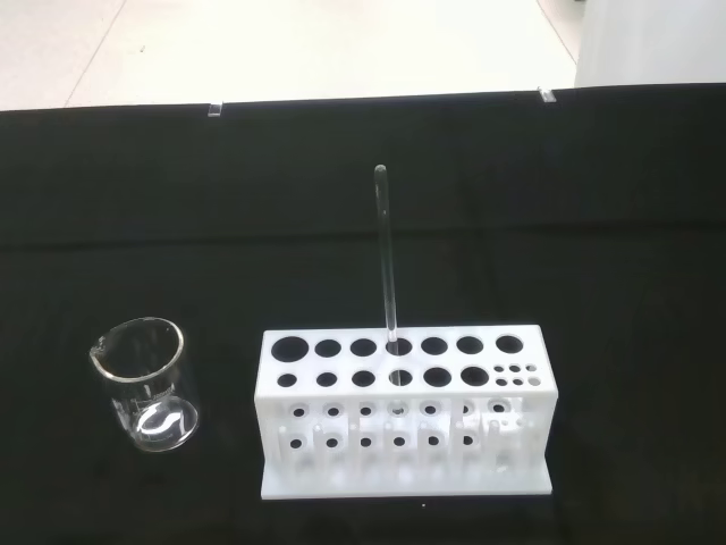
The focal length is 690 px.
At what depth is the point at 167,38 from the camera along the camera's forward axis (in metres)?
2.542

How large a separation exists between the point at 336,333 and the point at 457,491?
15.8 centimetres

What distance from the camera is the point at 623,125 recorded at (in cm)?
99.6

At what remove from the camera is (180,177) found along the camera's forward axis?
910 mm

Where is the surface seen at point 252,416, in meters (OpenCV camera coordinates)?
(-0.101, 0.127, 0.617)

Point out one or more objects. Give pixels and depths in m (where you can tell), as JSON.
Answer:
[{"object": "small clear glass beaker", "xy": [145, 385]}, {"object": "white test tube rack", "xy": [403, 410], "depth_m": 0.542}, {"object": "clear glass rod", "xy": [388, 261]}]

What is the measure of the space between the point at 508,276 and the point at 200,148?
475 millimetres

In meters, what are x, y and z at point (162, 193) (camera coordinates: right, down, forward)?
(-0.258, -0.101, 0.883)

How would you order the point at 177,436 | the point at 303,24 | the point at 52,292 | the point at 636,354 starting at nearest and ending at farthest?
the point at 177,436, the point at 636,354, the point at 52,292, the point at 303,24

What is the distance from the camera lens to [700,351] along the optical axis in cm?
66.9

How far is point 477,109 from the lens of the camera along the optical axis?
3.414ft

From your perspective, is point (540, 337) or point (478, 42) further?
point (478, 42)

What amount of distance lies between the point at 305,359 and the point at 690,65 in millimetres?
1123

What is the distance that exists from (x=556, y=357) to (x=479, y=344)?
0.460 ft

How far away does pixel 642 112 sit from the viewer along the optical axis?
1024mm

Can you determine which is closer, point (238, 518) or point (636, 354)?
point (238, 518)

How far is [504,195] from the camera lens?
868 mm

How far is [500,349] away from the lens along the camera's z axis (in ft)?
1.825
